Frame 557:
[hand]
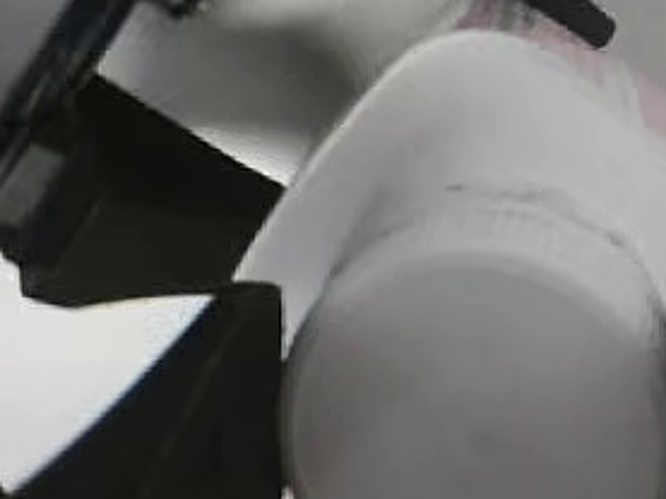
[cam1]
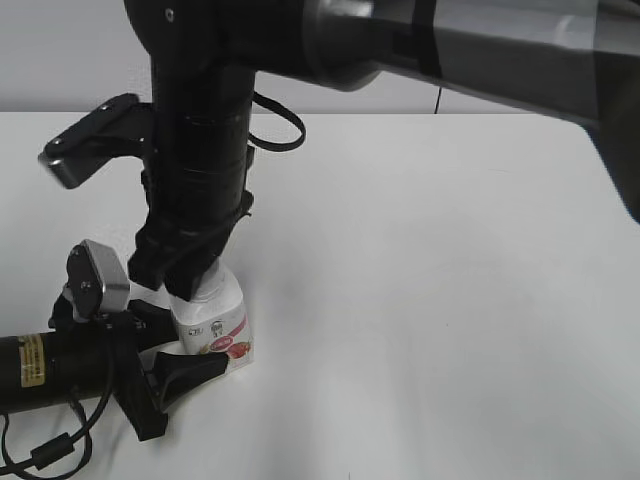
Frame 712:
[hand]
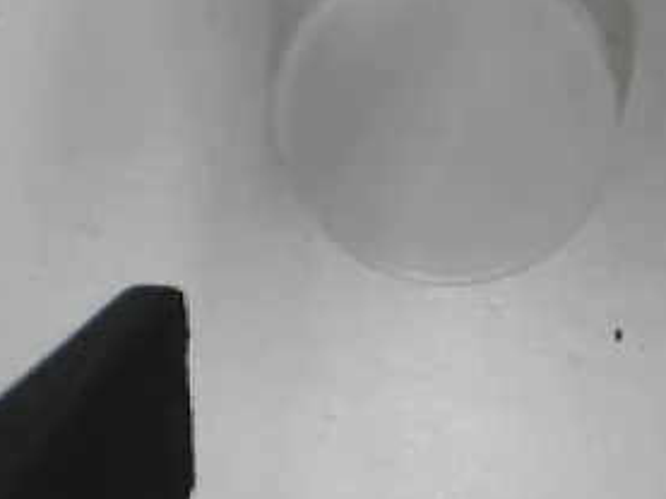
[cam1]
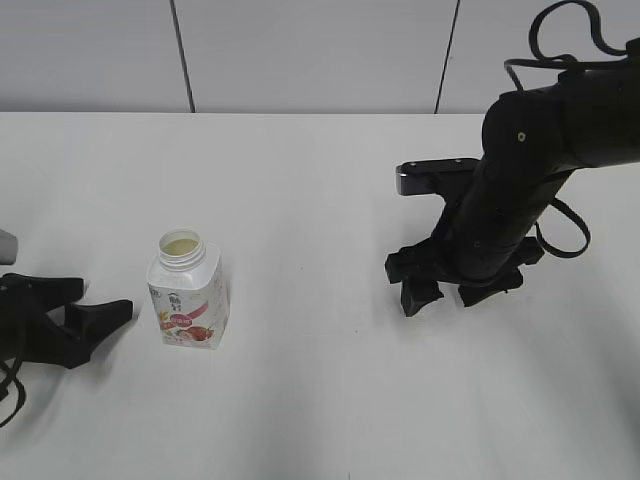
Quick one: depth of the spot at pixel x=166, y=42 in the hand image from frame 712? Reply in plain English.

Around 14.4cm.

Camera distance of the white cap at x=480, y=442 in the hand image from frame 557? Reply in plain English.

Its depth is about 11.1cm.

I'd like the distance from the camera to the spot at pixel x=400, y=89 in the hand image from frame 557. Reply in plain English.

Approximately 14.0cm.

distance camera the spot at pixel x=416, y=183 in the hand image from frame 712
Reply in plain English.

Approximately 14.2cm.

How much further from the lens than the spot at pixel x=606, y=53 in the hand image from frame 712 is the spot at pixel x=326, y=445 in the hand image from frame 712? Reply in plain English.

Estimated 3.0cm.

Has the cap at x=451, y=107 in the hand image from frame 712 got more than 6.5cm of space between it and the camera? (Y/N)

Y

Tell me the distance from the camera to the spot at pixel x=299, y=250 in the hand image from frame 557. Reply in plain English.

That's 14.9cm.

